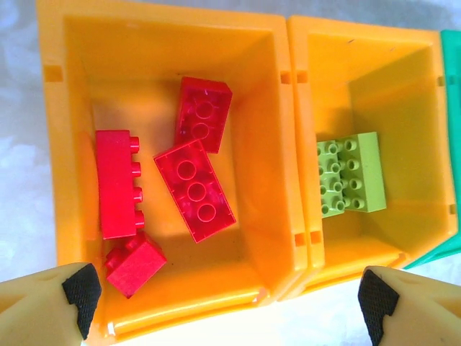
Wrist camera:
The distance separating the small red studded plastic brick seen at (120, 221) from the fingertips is 4 in.
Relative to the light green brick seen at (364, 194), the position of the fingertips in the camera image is lower.
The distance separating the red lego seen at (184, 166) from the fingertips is 4 in.
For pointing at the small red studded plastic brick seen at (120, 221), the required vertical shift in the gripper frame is down.
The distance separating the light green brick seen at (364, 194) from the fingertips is 7 in.
